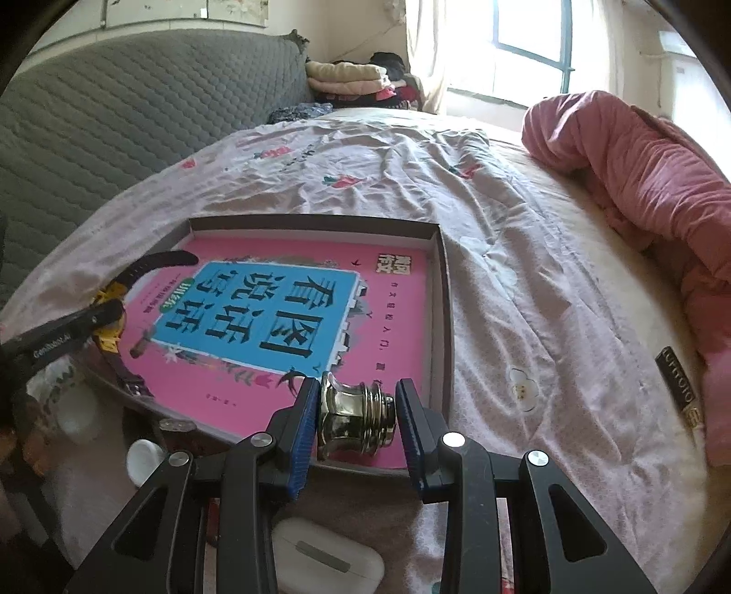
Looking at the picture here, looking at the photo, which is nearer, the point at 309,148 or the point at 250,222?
the point at 250,222

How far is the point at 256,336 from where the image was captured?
0.194 meters

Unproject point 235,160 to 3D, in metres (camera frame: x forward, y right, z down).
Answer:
(0.542, -0.292, -0.357)

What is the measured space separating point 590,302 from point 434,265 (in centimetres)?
18.5

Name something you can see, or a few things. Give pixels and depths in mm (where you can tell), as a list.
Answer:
- black labelled stick [678, 387]
- tray [315, 222]: 278 mm
- small white cap [144, 459]: 96 mm
- bunched pink quilt [640, 182]
- coin [176, 425]: 101 mm
- white earbud case [327, 564]

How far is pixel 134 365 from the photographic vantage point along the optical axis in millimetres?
170

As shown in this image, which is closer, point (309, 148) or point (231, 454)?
point (231, 454)

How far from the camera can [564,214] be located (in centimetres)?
39.8

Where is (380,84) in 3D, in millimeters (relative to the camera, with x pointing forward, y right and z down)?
(1307, 121, -1407)

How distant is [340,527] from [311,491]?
25 millimetres

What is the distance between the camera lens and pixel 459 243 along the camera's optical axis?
261 mm

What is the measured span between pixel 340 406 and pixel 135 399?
0.397 ft

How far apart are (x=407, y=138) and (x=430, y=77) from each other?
194.8cm

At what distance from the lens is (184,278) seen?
9.86 inches

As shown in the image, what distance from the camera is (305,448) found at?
82mm

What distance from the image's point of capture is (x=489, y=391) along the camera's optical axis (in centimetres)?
15.8

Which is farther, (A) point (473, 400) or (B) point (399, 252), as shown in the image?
(B) point (399, 252)

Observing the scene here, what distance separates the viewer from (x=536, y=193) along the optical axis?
44.3 centimetres
